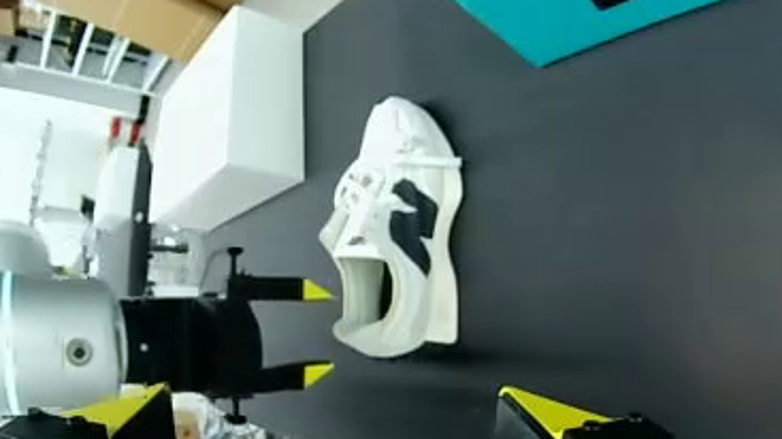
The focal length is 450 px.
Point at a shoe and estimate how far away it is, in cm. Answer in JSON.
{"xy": [399, 197], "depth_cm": 44.3}
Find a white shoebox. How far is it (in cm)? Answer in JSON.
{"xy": [229, 133], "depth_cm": 63.0}
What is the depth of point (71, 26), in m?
3.674
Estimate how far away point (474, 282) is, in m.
0.443
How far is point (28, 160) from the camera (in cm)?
402.8
